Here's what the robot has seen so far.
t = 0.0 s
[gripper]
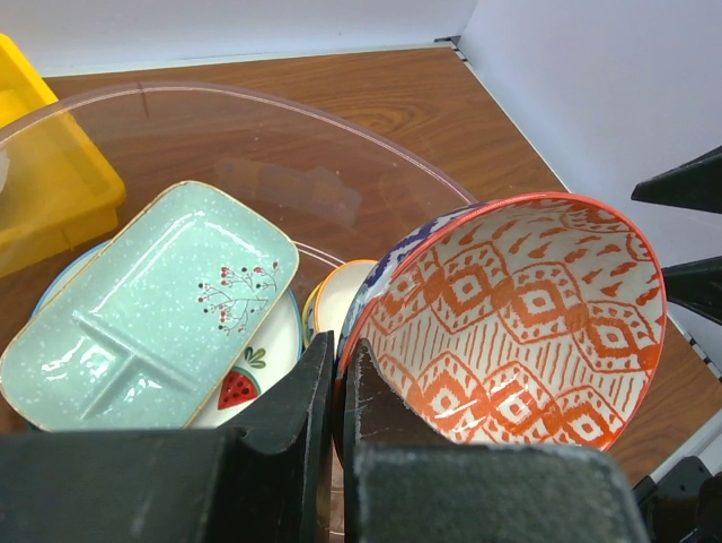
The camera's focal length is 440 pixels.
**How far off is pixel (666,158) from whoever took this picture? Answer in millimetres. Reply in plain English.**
I'd say 614 millimeters.

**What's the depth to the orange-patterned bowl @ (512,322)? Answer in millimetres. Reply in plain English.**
It's about 182 millimeters away.

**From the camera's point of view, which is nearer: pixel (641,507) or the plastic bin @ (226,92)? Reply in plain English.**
The plastic bin @ (226,92) is the nearer one.

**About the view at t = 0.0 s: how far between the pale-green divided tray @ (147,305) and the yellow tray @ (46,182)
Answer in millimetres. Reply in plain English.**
117 millimeters

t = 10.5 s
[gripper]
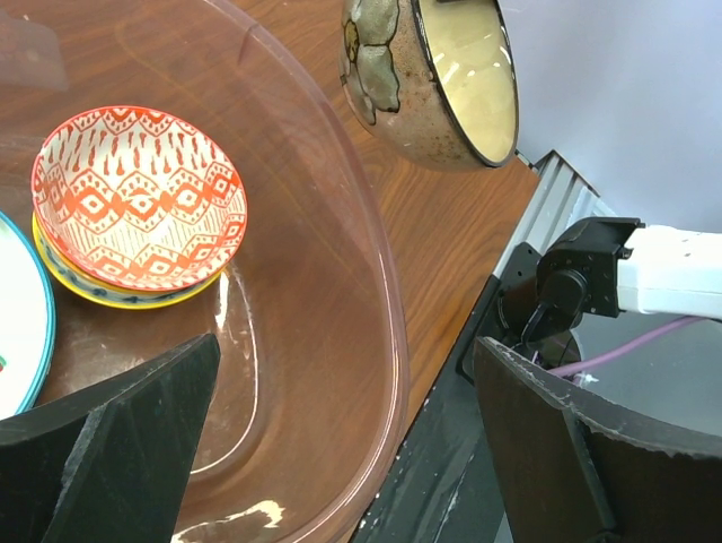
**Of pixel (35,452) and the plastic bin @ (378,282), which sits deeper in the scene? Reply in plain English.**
The plastic bin @ (378,282), by depth.

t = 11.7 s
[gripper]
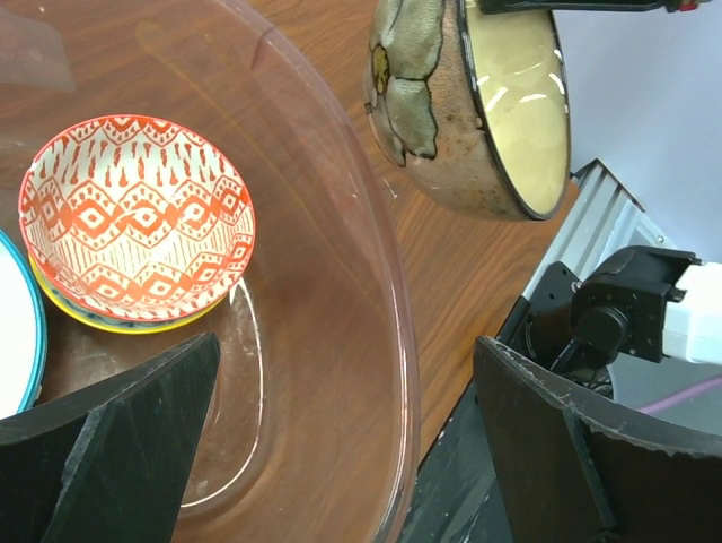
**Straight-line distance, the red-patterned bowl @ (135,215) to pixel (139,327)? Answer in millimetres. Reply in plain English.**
roughly 73 millimeters

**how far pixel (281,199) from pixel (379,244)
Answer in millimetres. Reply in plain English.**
Estimated: 192 millimeters.

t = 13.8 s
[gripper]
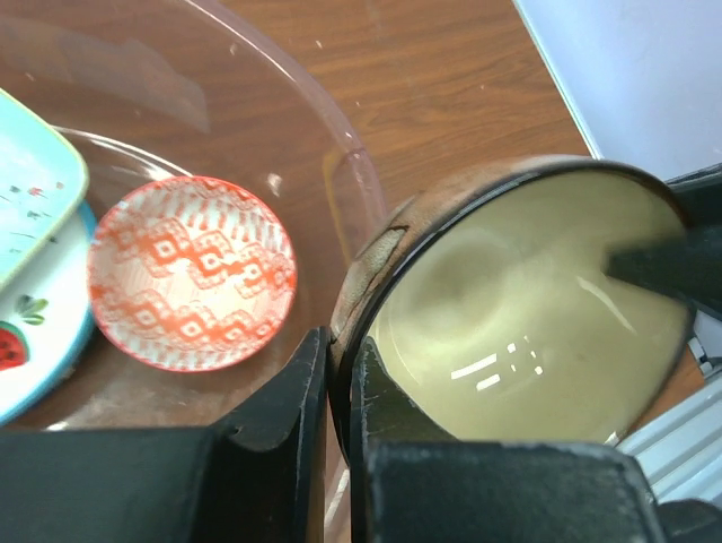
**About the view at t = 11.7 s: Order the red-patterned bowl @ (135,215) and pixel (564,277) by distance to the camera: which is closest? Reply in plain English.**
Pretty sure it's the red-patterned bowl @ (135,215).

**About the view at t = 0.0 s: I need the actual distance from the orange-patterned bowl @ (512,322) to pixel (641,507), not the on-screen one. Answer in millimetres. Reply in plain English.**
Just about 407 millimeters.

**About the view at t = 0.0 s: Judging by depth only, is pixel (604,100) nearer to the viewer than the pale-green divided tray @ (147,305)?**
no

